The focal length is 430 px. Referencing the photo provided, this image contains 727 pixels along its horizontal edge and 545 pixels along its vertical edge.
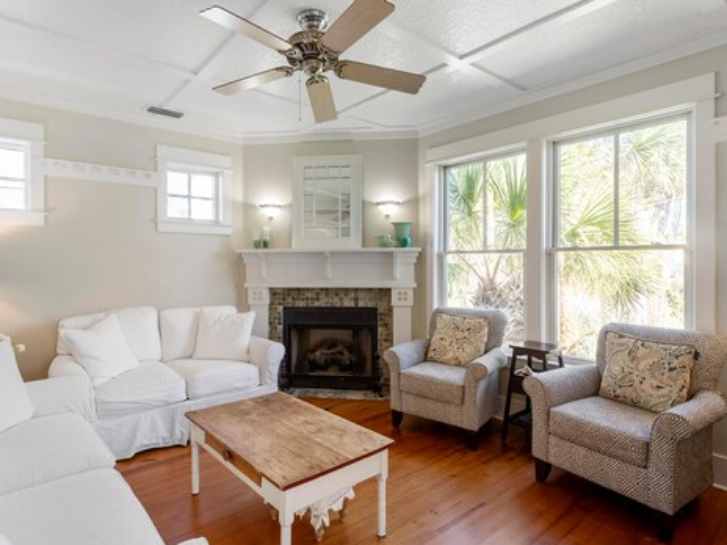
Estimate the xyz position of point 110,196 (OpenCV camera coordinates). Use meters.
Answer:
(-2.24, -0.67, 3.72)

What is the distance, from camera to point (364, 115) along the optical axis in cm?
393

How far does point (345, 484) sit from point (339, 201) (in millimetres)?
3031

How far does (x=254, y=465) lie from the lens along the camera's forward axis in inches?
70.6

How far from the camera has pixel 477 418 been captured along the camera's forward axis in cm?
303

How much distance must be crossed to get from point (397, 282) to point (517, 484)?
2.12 metres

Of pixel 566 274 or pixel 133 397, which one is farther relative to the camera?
pixel 566 274

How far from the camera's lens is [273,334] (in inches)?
175

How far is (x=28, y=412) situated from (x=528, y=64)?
12.1ft

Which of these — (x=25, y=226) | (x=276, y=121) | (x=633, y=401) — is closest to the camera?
(x=633, y=401)

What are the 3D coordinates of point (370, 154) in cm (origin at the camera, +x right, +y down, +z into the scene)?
(6, -120, 441)

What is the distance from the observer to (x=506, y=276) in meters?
3.86

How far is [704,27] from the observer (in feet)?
8.56

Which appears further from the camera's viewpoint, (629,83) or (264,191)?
(264,191)

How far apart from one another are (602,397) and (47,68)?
431cm

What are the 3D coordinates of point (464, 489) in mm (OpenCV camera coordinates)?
(587, 1276, 2572)

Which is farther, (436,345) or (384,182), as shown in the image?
(384,182)

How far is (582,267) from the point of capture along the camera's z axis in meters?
3.42

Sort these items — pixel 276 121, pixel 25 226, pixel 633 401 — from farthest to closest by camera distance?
pixel 276 121, pixel 25 226, pixel 633 401

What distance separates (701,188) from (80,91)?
446 cm

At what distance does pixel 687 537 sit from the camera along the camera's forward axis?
85.2 inches

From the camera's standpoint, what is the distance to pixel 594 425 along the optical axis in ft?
7.77

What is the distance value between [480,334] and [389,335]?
1.13m
